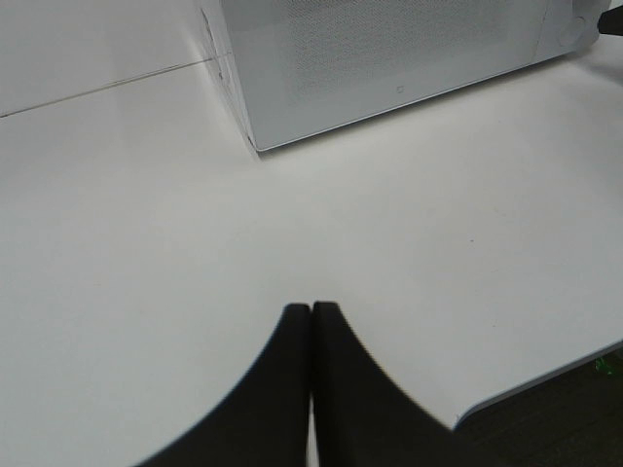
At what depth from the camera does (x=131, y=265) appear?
1.528 ft

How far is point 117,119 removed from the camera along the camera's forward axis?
0.63m

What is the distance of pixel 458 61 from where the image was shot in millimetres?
539

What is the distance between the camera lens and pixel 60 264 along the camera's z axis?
1.563 feet

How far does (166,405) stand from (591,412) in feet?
3.73

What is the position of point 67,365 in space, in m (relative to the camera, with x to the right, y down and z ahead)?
(-0.200, 0.127, 0.401)

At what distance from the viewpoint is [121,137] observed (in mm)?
606

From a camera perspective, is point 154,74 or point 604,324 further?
point 154,74

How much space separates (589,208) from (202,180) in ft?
1.28

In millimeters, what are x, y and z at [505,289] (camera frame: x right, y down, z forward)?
(164, 64, 404)

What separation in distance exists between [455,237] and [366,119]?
0.645ft

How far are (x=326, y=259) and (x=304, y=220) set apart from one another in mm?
54

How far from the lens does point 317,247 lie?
45.5 cm

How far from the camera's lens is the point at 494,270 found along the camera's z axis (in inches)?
16.41

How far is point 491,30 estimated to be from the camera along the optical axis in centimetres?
52.5

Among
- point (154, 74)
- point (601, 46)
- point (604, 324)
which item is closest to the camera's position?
point (604, 324)

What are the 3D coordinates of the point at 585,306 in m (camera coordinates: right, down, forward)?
(0.220, 0.076, 0.388)

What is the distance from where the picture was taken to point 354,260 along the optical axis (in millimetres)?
440

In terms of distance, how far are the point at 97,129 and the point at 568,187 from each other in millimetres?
552

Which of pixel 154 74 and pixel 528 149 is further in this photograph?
pixel 154 74

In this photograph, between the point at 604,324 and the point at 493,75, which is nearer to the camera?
the point at 604,324

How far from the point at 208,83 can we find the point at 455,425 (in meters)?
0.52

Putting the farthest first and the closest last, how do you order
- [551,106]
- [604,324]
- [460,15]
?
[551,106], [460,15], [604,324]
